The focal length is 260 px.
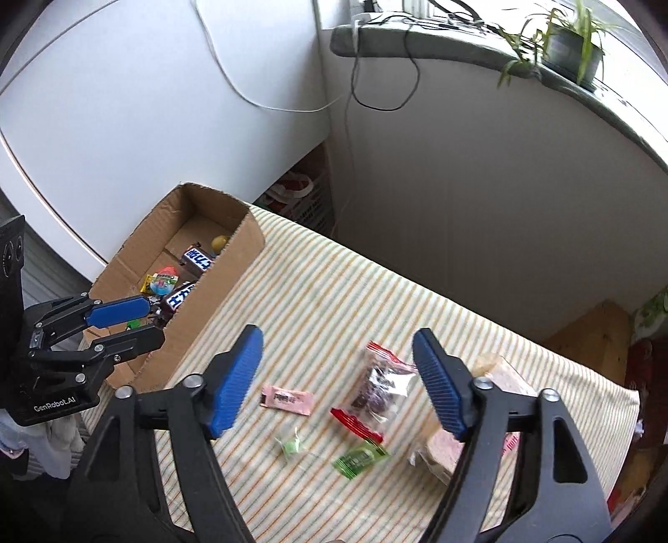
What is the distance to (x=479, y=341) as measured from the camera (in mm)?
225

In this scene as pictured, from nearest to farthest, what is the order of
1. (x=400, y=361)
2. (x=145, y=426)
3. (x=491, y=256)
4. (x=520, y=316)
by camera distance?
(x=145, y=426), (x=400, y=361), (x=491, y=256), (x=520, y=316)

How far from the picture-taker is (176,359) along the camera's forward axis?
219mm

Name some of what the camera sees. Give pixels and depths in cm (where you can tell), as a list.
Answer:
- small clear green sweet (289,447)
- striped cloth (334,301): 26.4 cm
- brown cake (382,384): 19.2 cm
- wooden floor (593,326)
- pink candy (286,399): 21.1 cm
- green candy (359,457): 17.6 cm

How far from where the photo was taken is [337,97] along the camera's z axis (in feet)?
1.748

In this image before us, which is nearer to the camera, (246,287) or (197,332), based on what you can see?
(197,332)

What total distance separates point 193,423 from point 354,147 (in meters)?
0.684

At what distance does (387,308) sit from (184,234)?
0.970 feet

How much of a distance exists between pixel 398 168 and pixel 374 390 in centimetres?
55.4

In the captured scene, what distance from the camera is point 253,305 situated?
268 millimetres

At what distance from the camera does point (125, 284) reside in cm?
27.4

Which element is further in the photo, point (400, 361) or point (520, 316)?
point (520, 316)

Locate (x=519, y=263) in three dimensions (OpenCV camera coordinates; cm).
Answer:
(50.6, -0.3, 57.8)

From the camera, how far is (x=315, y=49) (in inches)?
17.10

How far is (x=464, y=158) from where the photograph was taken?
1.547ft

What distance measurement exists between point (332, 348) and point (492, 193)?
0.500 meters

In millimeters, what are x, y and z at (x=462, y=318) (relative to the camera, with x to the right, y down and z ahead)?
(132, 55, 241)

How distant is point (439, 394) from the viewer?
76mm
